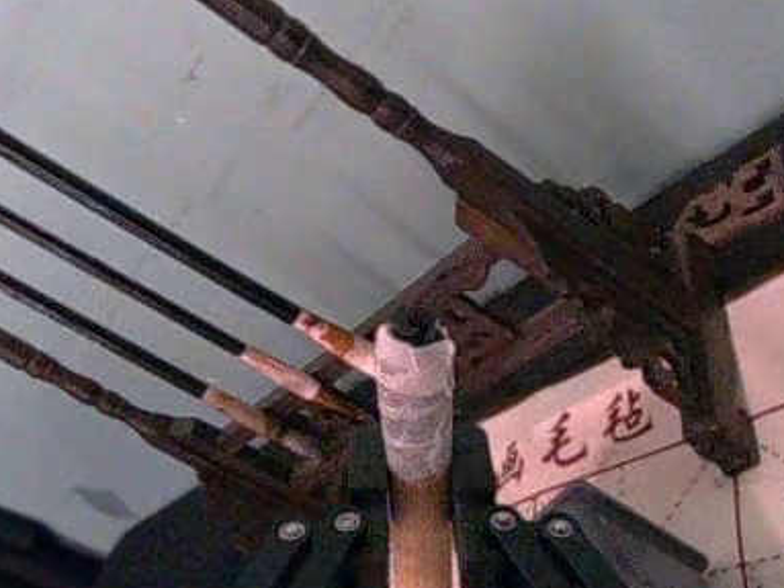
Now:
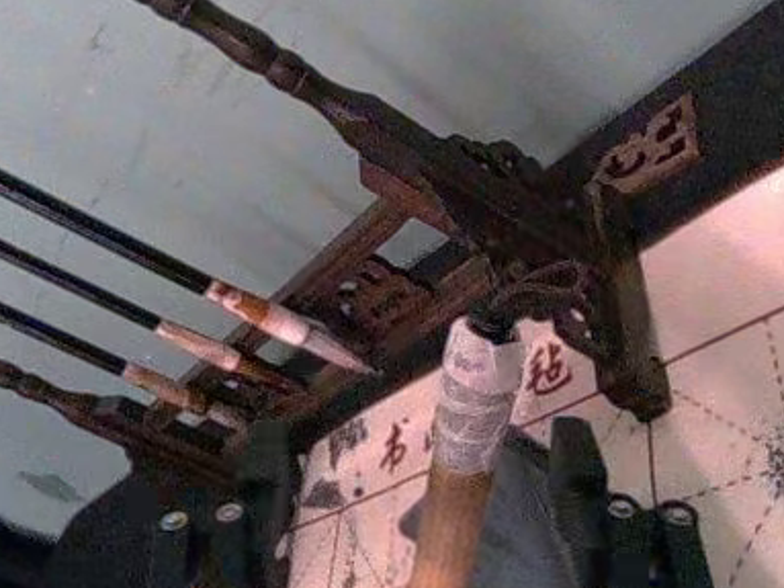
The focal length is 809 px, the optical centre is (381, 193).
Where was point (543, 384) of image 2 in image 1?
[621, 430]
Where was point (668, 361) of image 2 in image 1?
[756, 415]
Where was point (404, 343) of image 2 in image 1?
[484, 380]
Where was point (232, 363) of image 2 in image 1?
[311, 392]
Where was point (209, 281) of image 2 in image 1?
[298, 311]
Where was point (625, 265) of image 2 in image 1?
[711, 315]
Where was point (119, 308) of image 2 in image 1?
[207, 332]
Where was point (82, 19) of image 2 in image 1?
[181, 51]
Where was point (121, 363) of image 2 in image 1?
[202, 386]
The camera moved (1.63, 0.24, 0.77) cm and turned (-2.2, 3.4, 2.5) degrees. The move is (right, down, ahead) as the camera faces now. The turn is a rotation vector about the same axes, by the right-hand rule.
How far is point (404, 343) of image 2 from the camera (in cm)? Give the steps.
Match in image 1: (484, 380)
Lens distortion: small
With the camera's turn undone = (484, 380) rotated by (2.2, -3.4, -2.5) degrees = (442, 343)
Parallax in x = 442 - 404 = 38 px
Pixels from centre = 442 - 381 = 61 px
Depth = (focal length * move right - pixels from centre * move ahead) / parallax = (809 * 1.63 - 61 * 0.77) / 38 = (1318.67 - 46.97) / 38 = 1271.7 / 38 = 33.5 cm
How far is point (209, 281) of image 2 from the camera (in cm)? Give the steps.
Match in image 1: (298, 311)
Lens distortion: small
With the camera's turn undone = (298, 311) rotated by (2.2, -3.4, -2.5) degrees = (254, 285)
Parallax in x = 254 - 209 = 45 px
Pixels from centre = 254 - 381 = -127 px
Depth = (focal length * move right - pixels from centre * move ahead) / parallax = (809 * 1.63 - (-127) * 0.77) / 45 = (1318.67 - (-97.79)) / 45 = 1416.46 / 45 = 31.5 cm
